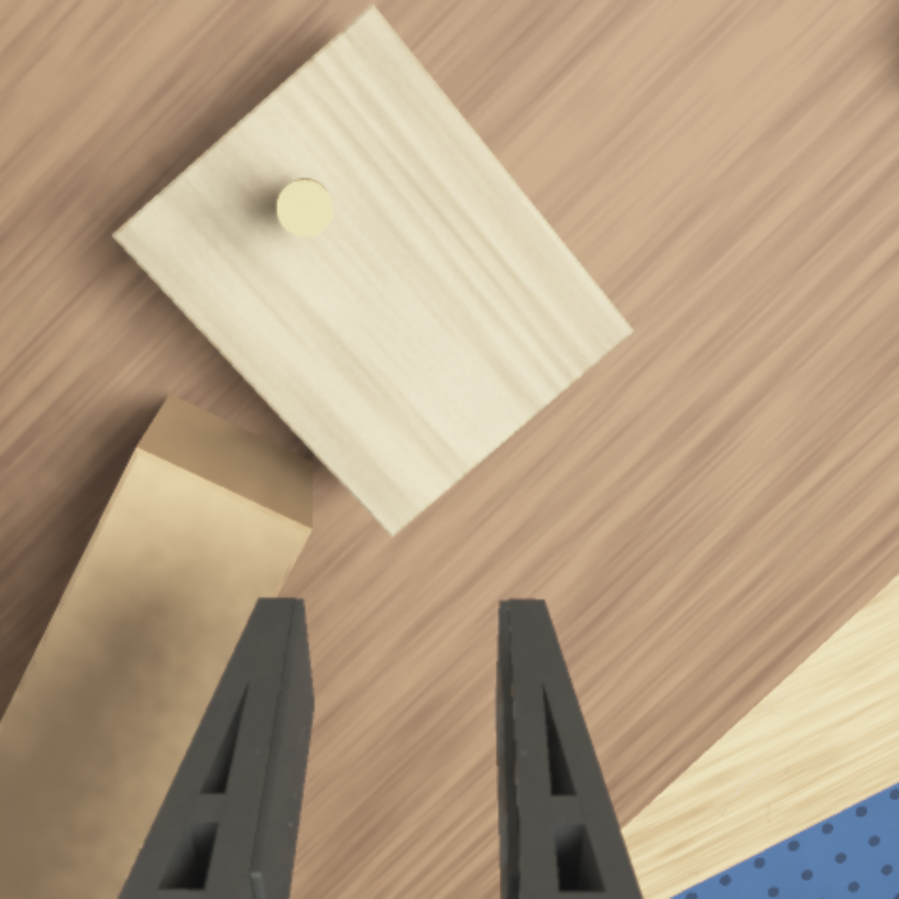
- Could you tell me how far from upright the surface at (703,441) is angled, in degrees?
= 90
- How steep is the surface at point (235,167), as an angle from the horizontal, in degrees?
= 0
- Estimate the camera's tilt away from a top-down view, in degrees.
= 15
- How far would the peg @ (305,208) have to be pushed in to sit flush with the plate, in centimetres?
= 3.3
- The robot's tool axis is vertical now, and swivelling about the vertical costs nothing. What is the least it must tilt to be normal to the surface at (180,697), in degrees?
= 0
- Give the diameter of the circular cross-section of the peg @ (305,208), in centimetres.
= 0.7
